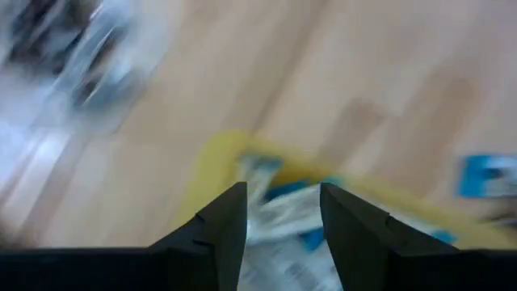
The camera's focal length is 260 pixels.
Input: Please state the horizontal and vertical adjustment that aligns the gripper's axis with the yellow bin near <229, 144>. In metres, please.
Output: left 0.039 metres; down 0.020 metres
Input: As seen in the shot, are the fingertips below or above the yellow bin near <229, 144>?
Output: below
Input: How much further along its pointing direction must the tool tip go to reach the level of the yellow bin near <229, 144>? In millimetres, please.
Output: around 122 millimetres
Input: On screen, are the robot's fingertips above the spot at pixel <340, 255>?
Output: yes
